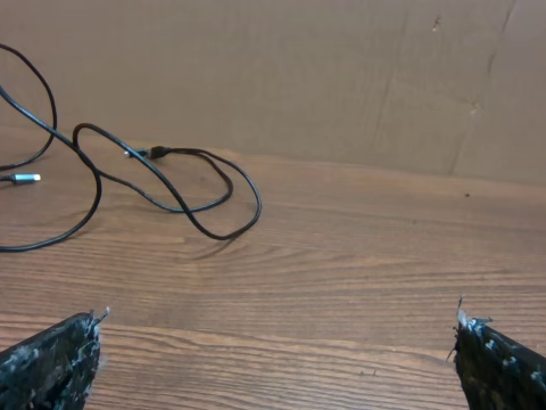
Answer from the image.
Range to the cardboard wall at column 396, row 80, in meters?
Around 0.560 meters
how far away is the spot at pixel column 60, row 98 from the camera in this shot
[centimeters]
Around 58.6 centimeters
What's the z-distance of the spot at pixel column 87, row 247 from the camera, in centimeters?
Around 37.2 centimeters
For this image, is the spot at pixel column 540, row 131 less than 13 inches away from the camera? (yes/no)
No
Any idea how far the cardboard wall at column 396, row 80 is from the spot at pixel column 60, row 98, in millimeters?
Around 523 millimeters
